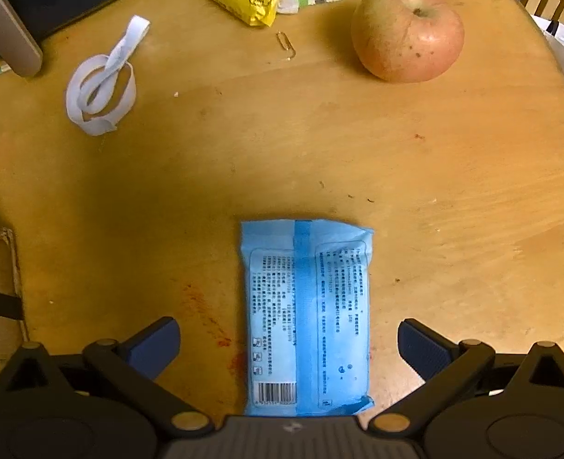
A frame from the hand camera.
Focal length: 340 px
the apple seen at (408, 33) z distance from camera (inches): 7
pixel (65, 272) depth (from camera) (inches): 8
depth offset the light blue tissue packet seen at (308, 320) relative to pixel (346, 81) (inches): -2
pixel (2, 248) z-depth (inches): 8
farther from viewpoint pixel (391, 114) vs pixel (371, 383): pixel (391, 114)
